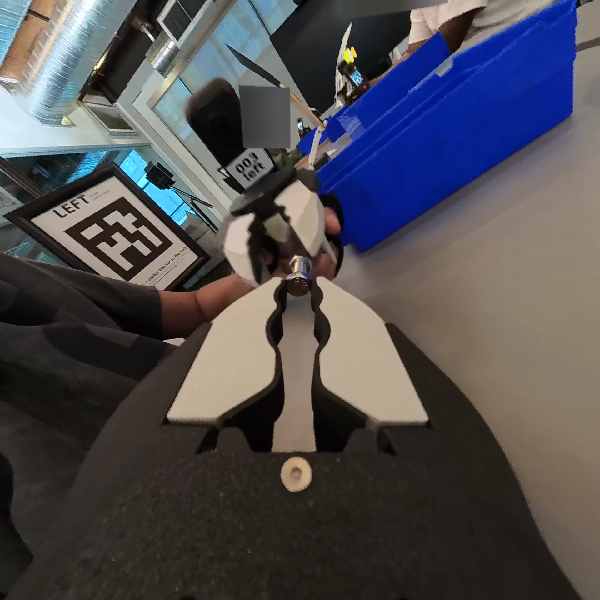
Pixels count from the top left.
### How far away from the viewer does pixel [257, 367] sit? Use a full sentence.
Looking through the camera, pixel [257, 367] is about 77mm away.

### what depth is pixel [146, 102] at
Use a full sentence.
The camera is separated from pixel [146, 102] by 4074mm.

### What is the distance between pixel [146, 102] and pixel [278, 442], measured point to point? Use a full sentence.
The distance separating pixel [146, 102] and pixel [278, 442] is roughly 5652mm.

